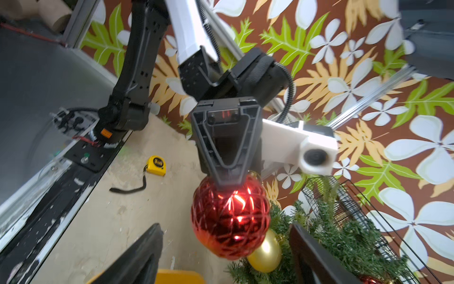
Question: Which appears later when sweeping across the photo from right to left, the yellow tape measure or the faceted red ornament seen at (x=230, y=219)?
Answer: The yellow tape measure.

Question: To bring the faceted red ornament horizontally closer to the yellow tape measure, is moving it rightward in the image the wrong way?
Answer: Yes.

Question: In a re-render with exponential distance fog, which would show weaker contrast, the faceted red ornament or the yellow tape measure?
Answer: The yellow tape measure.

